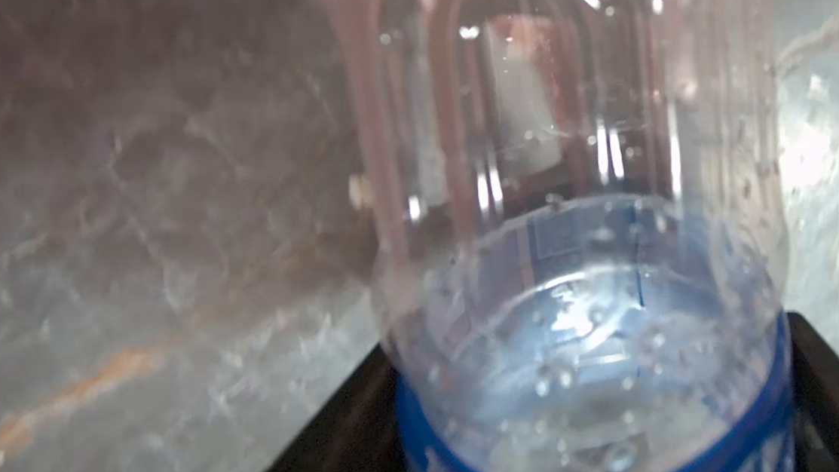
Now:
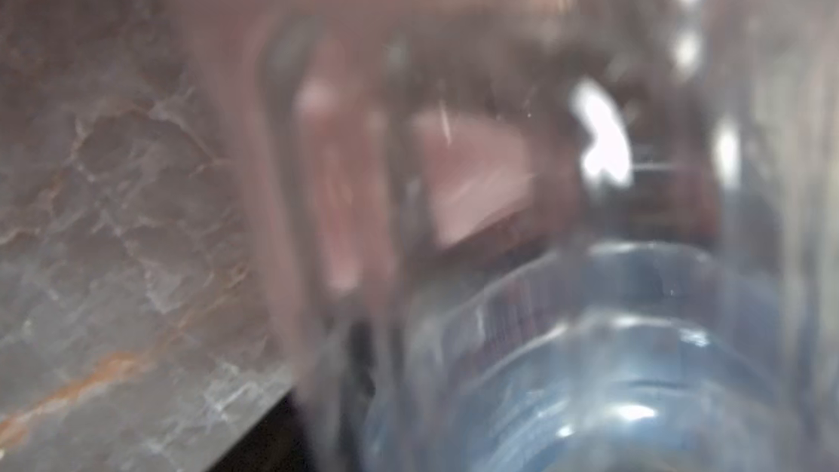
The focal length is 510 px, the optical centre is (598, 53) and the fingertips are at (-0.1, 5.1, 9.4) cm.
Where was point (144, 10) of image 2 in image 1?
[187, 40]
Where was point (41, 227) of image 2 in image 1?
[71, 233]
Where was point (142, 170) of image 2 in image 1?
[170, 178]
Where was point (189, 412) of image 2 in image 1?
[192, 405]
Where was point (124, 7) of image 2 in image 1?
[169, 38]
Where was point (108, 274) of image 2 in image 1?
[129, 275]
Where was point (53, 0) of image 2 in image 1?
[107, 31]
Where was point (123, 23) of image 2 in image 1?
[167, 51]
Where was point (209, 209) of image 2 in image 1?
[228, 213]
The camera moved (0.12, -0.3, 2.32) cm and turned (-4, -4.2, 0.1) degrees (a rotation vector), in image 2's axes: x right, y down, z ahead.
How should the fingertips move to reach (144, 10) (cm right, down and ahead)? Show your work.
Match in image 1: (187, 40)
Lens distortion: small
Corrected for the turn = (187, 40) rotated by (4, 4.2, -0.1) degrees = (244, 7)
Parallax in x = 244 − 144 = 100 px
Pixels from centre = 244 − 598 = -354 px
Depth = (focal length × move right − pixels from centre × move ahead) ÷ parallax = (510 × 0.12 − (-354) × 2.32) ÷ 100 = (61.2 − (-821.28)) ÷ 100 = 882.48 ÷ 100 = 8.8 cm
Right of the camera = (x − centre x) × depth ÷ focal length = (144 − 598) × 8.8 ÷ 510 = -7.8 cm
Down from the camera = (y − centre y) × depth ÷ focal length = (10 − 53) × 8.8 ÷ 510 = -0.7 cm
Offset = (right, down, depth) − fingertips = (-7.8, -0.7, 8.8) − (-0.1, 5.1, 9.4) = (-7.7, -5.8, -0.6) cm
Between the fingers? no
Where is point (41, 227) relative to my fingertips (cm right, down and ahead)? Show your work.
Match in image 1: (71, 233)
Lens distortion: small
Corrected for the turn = (71, 233) rotated by (4, 4.2, -0.1) degrees = (153, 184)
Parallax in x = 153 − 41 = 112 px
Pixels from centre = 153 − 598 = -445 px
Depth = (focal length × move right − pixels from centre × move ahead) ÷ parallax = (510 × 0.12 − (-445) × 2.32) ÷ 112 = (61.2 − (-1032.4)) ÷ 112 = 1093.6 ÷ 112 = 9.8 cm
Right of the camera ≈ -10.8 cm
Down from the camera ≈ 3.1 cm
Offset = (right, down, depth) − fingertips = (-10.8, 3.1, 9.8) − (-0.1, 5.1, 9.4) = (-10.7, -2.0, 0.4) cm
Between the fingers? no
